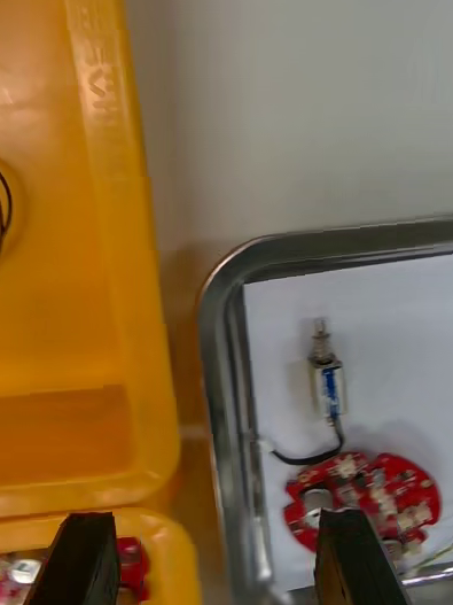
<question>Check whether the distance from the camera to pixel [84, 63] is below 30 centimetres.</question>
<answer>Yes.</answer>
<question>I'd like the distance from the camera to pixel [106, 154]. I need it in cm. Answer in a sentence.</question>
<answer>Looking through the camera, pixel [106, 154] is about 13.8 centimetres away.</answer>
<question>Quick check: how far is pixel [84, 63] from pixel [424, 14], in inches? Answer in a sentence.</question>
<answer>Between pixel [84, 63] and pixel [424, 14], the distance is 6.0 inches.</answer>
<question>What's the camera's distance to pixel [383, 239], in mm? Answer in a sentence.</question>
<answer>From where the picture was taken, pixel [383, 239] is about 192 millimetres away.</answer>
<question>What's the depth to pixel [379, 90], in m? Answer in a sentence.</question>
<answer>In this image, the depth of pixel [379, 90] is roughly 0.203 metres.</answer>
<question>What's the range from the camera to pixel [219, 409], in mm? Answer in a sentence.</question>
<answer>From where the picture was taken, pixel [219, 409] is about 220 millimetres away.</answer>
